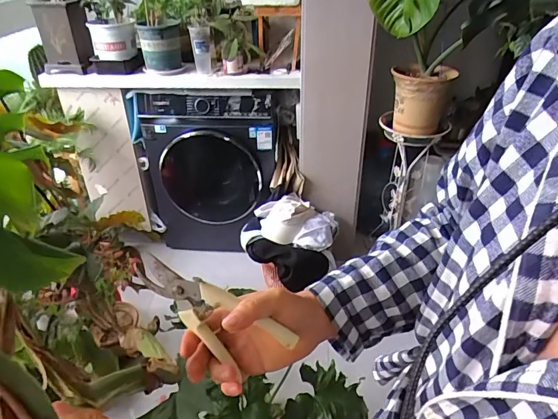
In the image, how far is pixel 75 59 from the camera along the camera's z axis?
5.498 feet

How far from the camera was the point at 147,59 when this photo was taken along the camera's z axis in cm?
165.3

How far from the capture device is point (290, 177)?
1851 mm

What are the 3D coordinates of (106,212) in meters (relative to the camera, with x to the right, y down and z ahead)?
(-0.865, 0.015, 2.085)

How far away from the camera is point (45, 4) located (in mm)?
1511

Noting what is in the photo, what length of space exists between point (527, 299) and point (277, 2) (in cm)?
158.2

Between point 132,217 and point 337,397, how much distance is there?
708 mm

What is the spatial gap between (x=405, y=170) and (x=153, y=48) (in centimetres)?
112.1

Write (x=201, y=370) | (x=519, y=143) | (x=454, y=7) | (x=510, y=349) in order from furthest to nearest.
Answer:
(x=454, y=7), (x=201, y=370), (x=519, y=143), (x=510, y=349)

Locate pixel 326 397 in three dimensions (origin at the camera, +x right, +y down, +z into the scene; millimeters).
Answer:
(122, 487, 1073)

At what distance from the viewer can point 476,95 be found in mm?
2398

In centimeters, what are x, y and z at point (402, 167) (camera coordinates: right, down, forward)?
(51.2, -17.2, 171.8)

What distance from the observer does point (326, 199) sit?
78.22 inches

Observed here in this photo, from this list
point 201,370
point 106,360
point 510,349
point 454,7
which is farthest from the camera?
point 454,7

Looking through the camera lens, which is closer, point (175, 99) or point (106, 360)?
point (106, 360)

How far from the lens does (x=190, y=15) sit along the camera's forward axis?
1.777 m

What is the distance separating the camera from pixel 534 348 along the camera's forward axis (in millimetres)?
244

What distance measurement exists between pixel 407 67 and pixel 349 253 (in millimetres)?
916

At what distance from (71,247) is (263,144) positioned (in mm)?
1034

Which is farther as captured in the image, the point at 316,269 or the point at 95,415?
the point at 316,269

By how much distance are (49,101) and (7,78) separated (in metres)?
1.538

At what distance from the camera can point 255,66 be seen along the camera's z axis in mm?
1804
